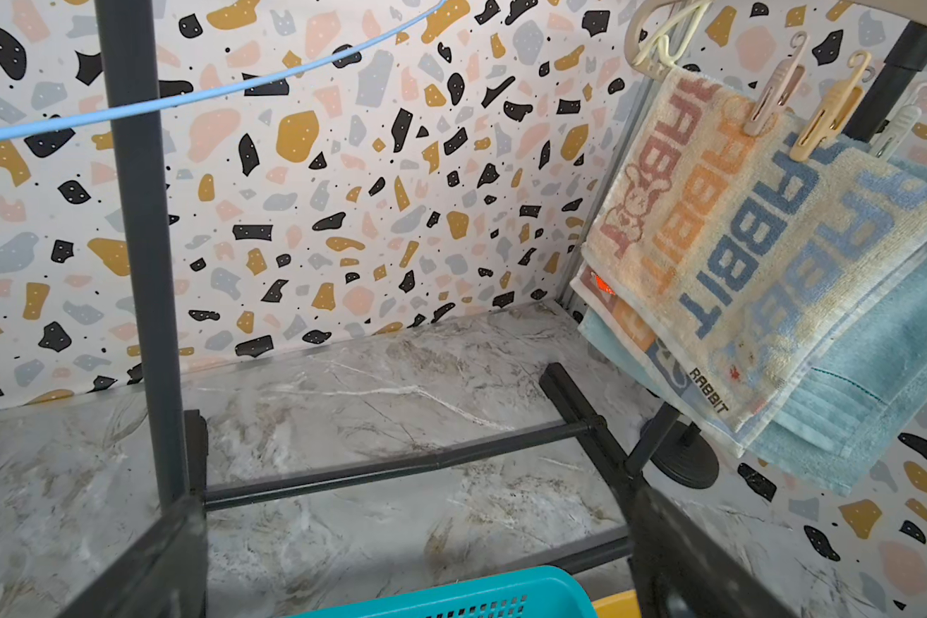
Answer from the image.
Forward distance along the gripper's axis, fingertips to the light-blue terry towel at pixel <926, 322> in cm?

22.1 centimetres.

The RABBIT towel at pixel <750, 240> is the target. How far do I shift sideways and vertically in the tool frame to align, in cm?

Right by 28.9 centimetres, down by 9.0 centimetres.

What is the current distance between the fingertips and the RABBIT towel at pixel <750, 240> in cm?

42.9 centimetres.

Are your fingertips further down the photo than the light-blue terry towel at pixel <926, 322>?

Yes.

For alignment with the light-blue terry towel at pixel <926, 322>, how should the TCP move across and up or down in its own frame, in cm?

Right by 37.1 centimetres, down by 11.1 centimetres.

